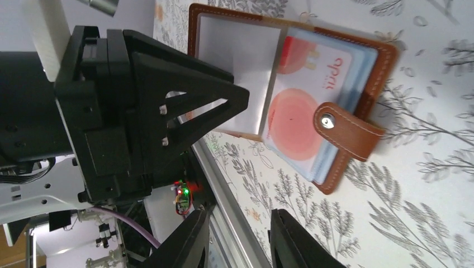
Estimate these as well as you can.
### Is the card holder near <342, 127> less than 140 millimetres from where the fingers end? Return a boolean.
true

